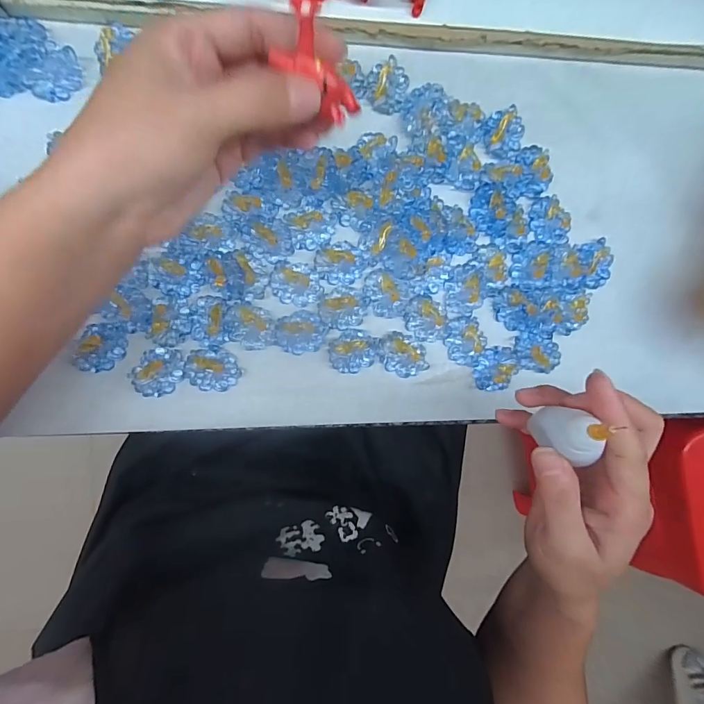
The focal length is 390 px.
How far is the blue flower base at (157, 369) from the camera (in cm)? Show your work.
Endpoints: (129, 375), (184, 376)
Actual size: about 3.8 cm
Size in the image = sqrt((184 - 129)^2 + (376 - 375)^2) = 55 px
Distance from the camera = focal length * actual size / size in the image = 390 * 3.8 / 55 = 26.9 cm
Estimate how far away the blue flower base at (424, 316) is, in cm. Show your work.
Endpoints: (424, 295), (424, 341)
Actual size: about 3.4 cm
Size in the image = 341 - 295 = 46 px
Distance from the camera = focal length * actual size / size in the image = 390 * 3.4 / 46 = 28.8 cm
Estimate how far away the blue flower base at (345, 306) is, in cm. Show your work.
Endpoints: (318, 309), (366, 309)
Actual size: about 3.5 cm
Size in the image = 366 - 318 = 48 px
Distance from the camera = focal length * actual size / size in the image = 390 * 3.5 / 48 = 28.4 cm
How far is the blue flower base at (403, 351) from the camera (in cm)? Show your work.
Endpoints: (378, 353), (425, 353)
Actual size: about 3.6 cm
Size in the image = 425 - 378 = 47 px
Distance from the camera = focal length * actual size / size in the image = 390 * 3.6 / 47 = 29.9 cm
